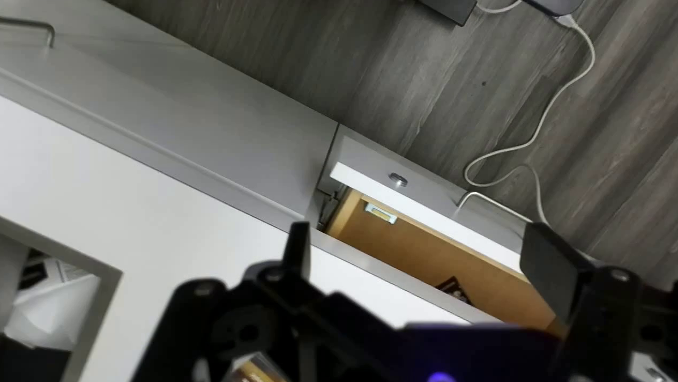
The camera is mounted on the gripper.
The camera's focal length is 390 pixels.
Operator: Please report the distance between the lens and the surface at <604, 272>. Answer in centimetres.
Robot: 11.7
Operator: Say how far the surface at <403, 37> is from the surface at <604, 272>. Answer in centimetres.
Robot: 107.5
Operator: Q: distance between the drawer at <424, 207> and the surface at <411, 93>? Answer in centimetres.
Robot: 77.9
Operator: What's the distance to the surface at <380, 87> from the camera position? Answer in centimetres.
Robot: 112.9
Operator: how far away is the drawer at <424, 207> from the camera in this shot
Answer in centimetres.
Robot: 42.0
